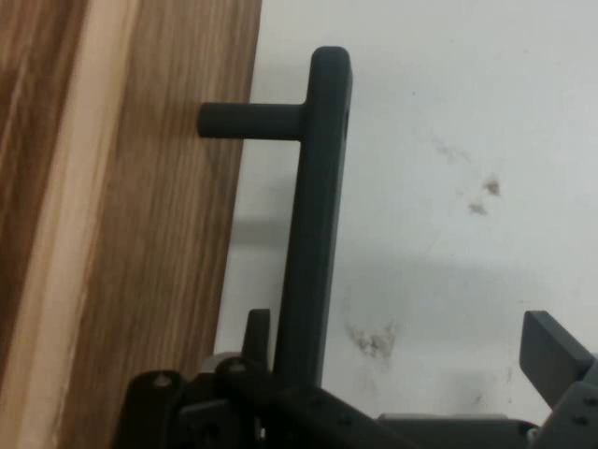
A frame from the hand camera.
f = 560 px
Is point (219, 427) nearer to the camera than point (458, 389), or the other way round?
point (219, 427)
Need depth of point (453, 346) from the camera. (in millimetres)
240 mm
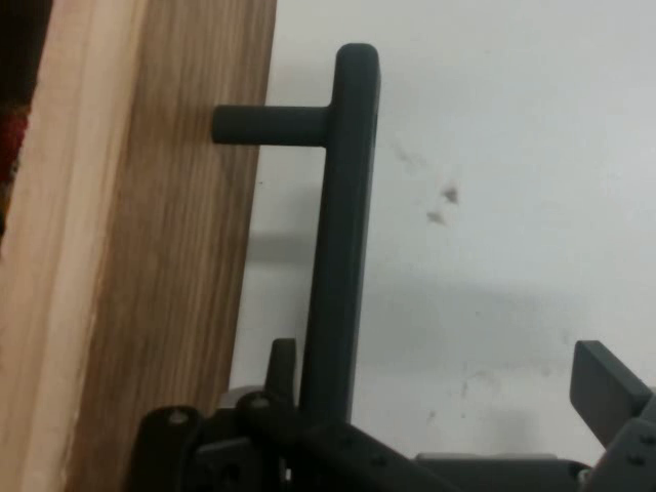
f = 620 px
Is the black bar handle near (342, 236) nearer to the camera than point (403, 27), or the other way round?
the black bar handle near (342, 236)
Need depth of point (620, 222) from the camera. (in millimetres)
248 mm
